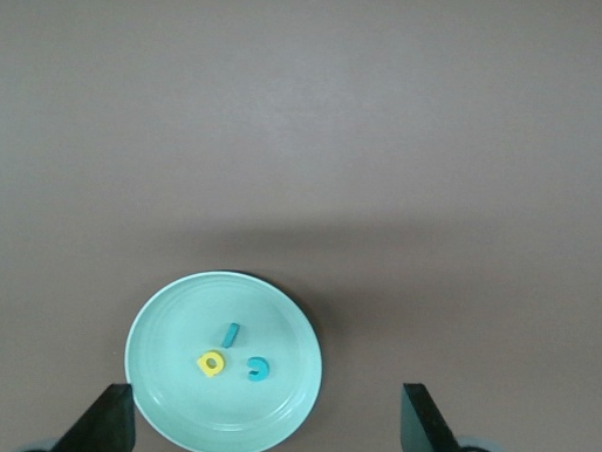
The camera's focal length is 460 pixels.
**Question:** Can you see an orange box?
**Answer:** no

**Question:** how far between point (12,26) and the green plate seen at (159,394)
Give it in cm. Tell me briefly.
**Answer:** Straight line: 39.8 cm.

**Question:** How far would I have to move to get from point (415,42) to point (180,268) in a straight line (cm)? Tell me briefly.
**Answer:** Close to 32.2 cm.

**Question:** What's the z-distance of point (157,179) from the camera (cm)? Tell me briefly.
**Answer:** Estimated at 45.5 cm.

